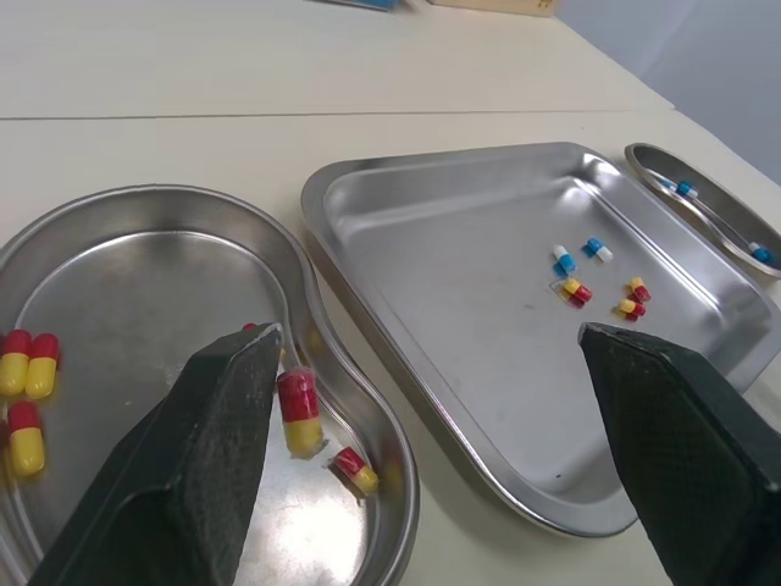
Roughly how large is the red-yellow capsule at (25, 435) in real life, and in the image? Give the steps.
Physical size ≈ 2.2 cm
Endpoints: (21, 402), (30, 475)
Size in the image = √((30 − 21)² + (475 − 402)²) = 74 px
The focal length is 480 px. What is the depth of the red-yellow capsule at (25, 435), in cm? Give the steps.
Depth = focal length × physical size ÷ size in the image = 480 × 2.2 ÷ 74 = 14.3 cm
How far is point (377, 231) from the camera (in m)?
0.266
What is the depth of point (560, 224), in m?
0.352
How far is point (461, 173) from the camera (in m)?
0.311
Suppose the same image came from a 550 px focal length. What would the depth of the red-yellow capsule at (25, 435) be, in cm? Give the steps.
Depth = focal length × physical size ÷ size in the image = 550 × 2.2 ÷ 74 = 16.4 cm
